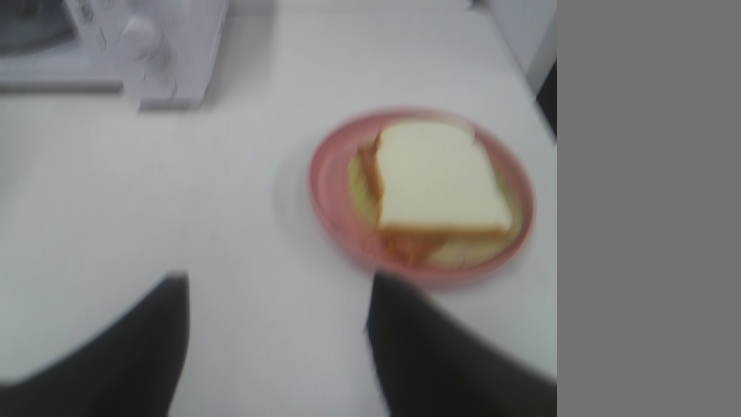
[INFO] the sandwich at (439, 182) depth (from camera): 38.3 centimetres
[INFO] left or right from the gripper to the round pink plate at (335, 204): right
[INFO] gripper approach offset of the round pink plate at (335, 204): 29.3 centimetres
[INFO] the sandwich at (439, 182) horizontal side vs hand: right
